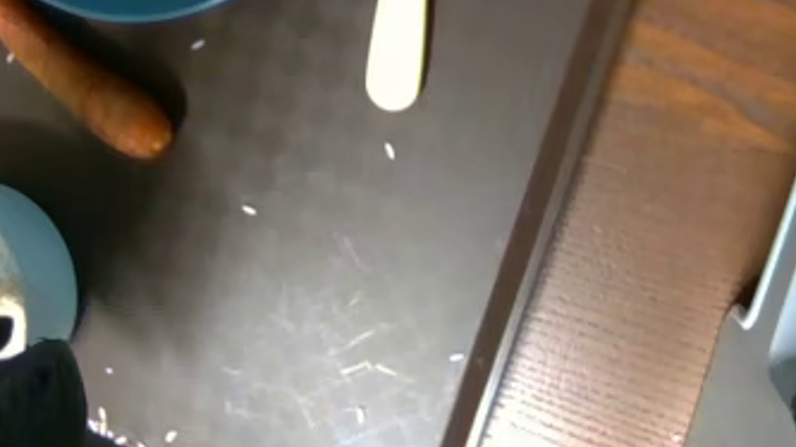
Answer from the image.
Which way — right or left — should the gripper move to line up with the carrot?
left
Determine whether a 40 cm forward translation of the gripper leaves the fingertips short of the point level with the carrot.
nope
